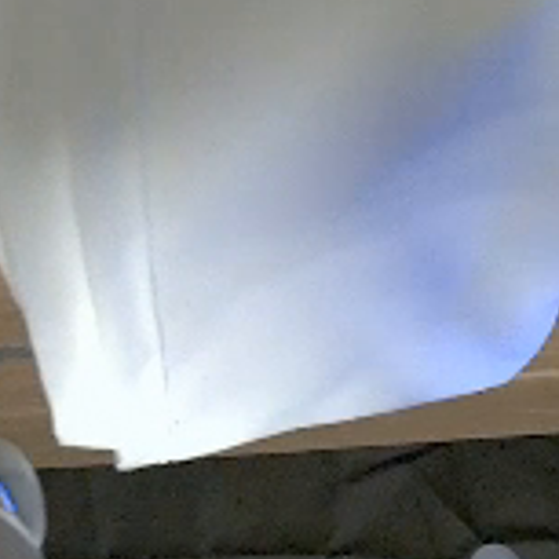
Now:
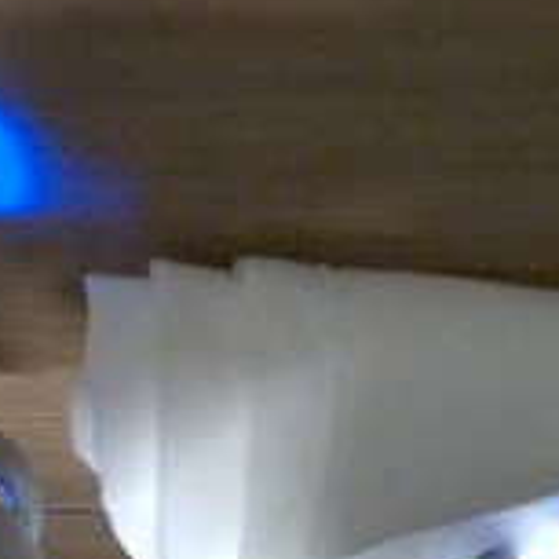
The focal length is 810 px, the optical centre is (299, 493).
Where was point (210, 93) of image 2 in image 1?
out of view
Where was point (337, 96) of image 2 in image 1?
out of view
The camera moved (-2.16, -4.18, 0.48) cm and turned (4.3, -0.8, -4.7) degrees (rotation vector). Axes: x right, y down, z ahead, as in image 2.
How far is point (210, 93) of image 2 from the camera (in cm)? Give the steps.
Same point in image 1: out of view, so can't triangulate
Estimated depth ~ 7.8 cm
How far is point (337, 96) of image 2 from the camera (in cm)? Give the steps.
Same point in image 1: out of view, so can't triangulate
Estimated depth ~ 7.7 cm
